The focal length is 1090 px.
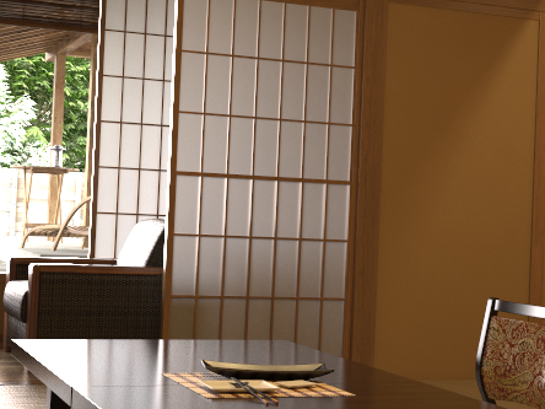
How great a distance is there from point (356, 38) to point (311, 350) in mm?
2321

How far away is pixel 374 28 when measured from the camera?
18.3 feet

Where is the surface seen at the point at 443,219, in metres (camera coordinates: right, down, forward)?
(0.89, 0.08, 5.74)

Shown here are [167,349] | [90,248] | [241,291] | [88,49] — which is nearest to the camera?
[167,349]

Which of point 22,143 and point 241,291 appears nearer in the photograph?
point 241,291

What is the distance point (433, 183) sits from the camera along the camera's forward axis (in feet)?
18.7

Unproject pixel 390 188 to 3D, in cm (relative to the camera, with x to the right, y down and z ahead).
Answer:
(61, -8, 562)

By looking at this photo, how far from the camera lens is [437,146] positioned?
18.8 ft

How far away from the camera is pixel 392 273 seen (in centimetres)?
562

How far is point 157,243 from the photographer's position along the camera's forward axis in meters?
5.65

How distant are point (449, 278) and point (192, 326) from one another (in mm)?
2695

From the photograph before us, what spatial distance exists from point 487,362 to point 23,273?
9.77 feet

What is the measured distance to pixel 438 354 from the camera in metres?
5.73

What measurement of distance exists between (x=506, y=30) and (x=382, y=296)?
159 centimetres

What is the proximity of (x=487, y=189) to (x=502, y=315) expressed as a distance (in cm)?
67

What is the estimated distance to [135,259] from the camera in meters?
5.80

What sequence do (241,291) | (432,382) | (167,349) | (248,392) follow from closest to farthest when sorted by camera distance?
(248,392), (167,349), (432,382), (241,291)

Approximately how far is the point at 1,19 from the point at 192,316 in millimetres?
2661

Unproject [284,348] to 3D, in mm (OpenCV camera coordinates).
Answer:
(39, 491, 3736)

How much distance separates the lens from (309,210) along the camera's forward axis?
9.18 metres

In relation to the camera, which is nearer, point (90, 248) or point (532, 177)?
point (532, 177)

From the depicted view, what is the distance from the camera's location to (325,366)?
10.9 ft

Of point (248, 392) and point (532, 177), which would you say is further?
point (532, 177)
